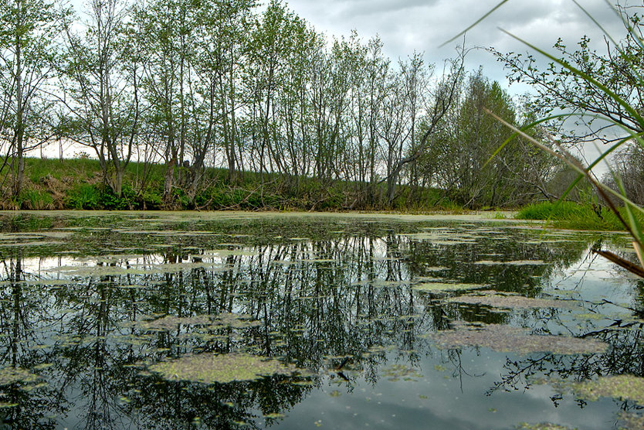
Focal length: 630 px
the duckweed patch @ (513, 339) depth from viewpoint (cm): 328.8
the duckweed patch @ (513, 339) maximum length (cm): 90.0
